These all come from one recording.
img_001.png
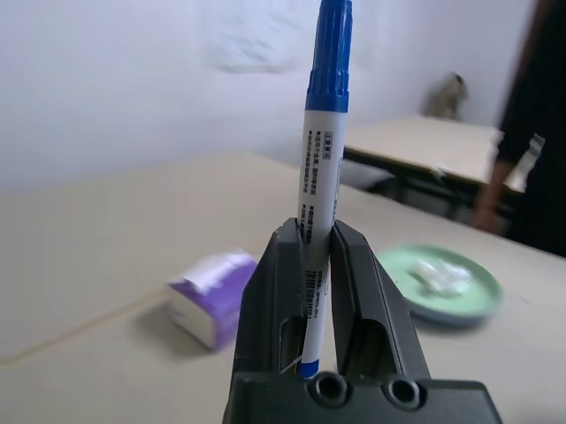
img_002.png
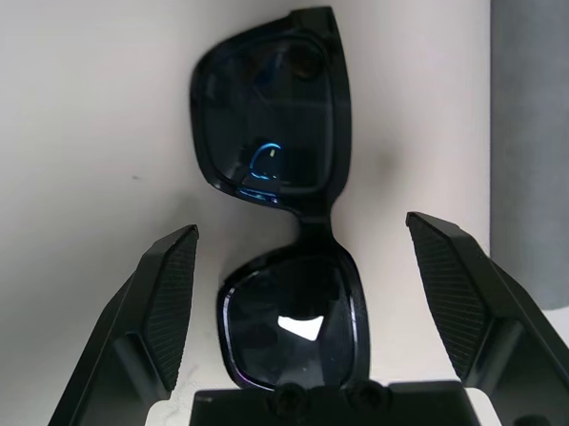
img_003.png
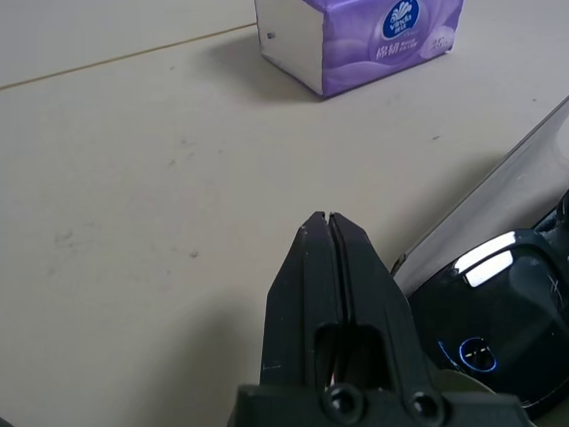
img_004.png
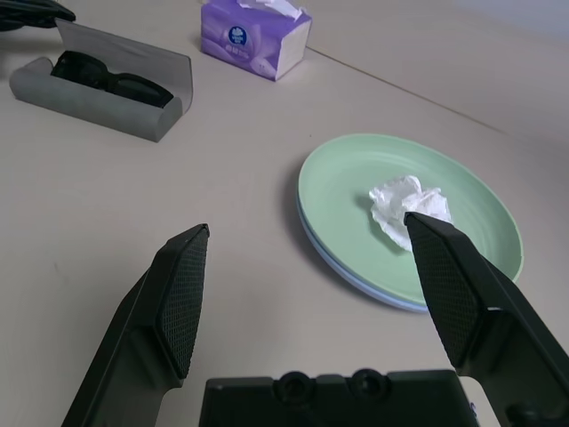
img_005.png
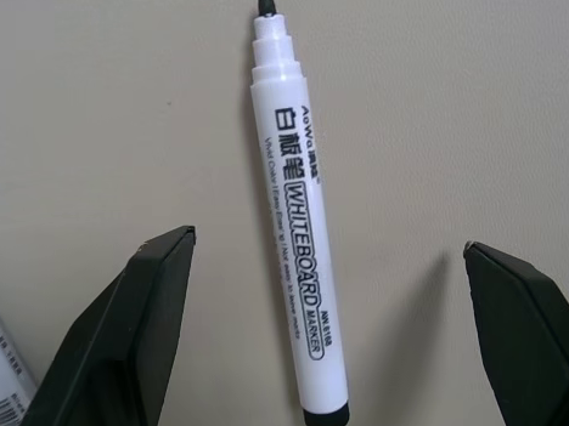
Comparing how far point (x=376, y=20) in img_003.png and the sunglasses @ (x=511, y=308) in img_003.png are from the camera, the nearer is the sunglasses @ (x=511, y=308) in img_003.png.
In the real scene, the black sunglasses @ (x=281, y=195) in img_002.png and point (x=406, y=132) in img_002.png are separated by 75 millimeters, point to point.
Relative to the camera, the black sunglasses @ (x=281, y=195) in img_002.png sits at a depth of 132 millimeters.
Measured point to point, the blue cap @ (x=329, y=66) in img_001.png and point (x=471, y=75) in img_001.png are 3073 millimeters apart.
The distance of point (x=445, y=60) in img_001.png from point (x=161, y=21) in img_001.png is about 2227 millimeters.
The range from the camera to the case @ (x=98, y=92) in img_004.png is 340 millimeters.
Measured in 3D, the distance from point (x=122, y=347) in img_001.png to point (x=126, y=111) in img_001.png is 826 millimeters.
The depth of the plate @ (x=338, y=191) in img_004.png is 329 millimeters.
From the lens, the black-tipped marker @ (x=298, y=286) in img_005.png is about 131 millimeters away.
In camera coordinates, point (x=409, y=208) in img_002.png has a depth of 174 millimeters.
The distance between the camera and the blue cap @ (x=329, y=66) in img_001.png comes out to 106 millimeters.
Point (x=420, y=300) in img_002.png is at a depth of 180 millimeters.
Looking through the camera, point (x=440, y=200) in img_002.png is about 180 millimeters away.
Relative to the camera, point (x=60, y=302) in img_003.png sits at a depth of 174 millimeters.
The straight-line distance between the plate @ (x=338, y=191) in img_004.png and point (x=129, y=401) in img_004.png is 275 millimeters.
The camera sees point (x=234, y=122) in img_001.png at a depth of 1346 millimeters.
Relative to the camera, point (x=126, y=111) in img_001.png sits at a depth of 1044 millimeters.
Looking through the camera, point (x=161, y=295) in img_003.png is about 173 millimeters away.
